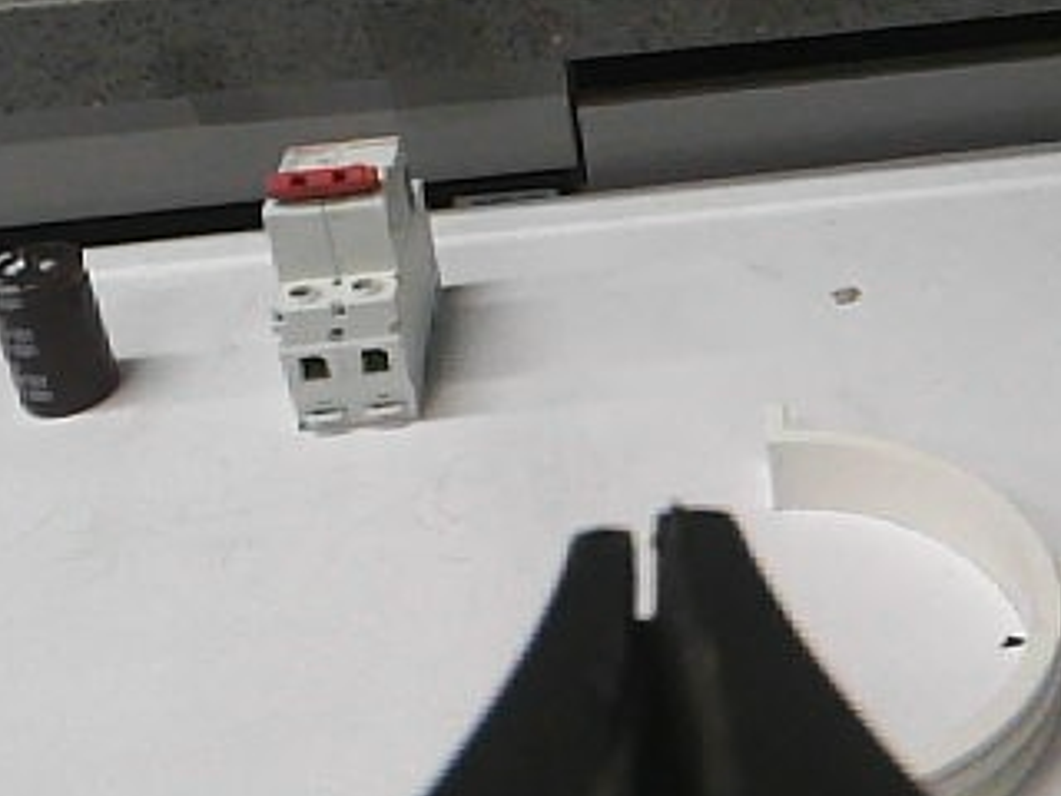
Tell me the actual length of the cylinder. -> 5.2cm
